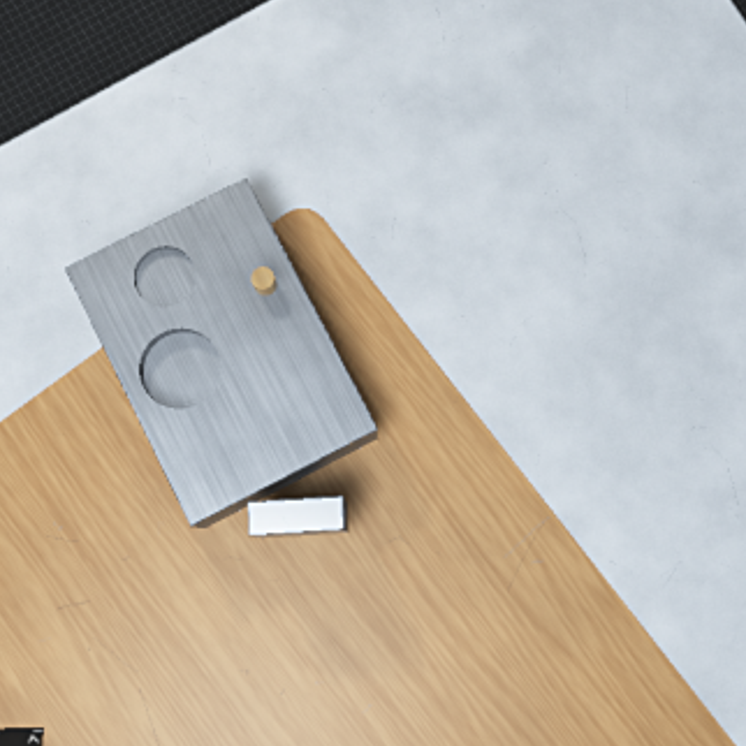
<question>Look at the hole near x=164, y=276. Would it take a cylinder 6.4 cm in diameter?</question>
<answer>No.</answer>
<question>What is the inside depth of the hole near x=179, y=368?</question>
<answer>1.1 cm.</answer>
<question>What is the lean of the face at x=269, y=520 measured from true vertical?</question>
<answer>89°.</answer>
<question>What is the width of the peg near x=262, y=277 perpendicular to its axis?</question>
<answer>1.2 cm.</answer>
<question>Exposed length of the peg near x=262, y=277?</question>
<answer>1.6 cm.</answer>
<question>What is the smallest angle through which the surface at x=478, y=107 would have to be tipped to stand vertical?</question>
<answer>90°.</answer>
